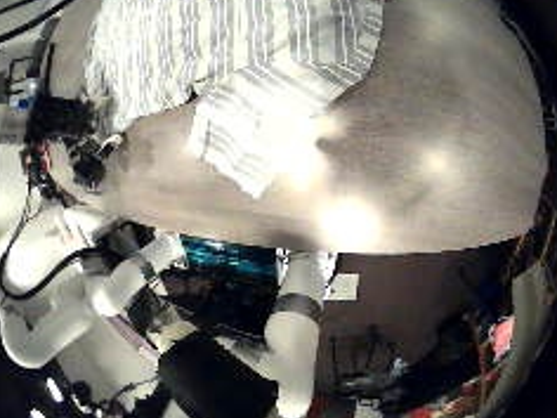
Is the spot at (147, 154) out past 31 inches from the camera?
no

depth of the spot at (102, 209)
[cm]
47.2 centimetres

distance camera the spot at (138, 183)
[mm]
357 millimetres

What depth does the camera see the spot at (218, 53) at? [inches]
7.6 inches

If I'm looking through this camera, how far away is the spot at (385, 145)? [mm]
216 millimetres

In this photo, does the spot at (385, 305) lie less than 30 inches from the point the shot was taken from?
no

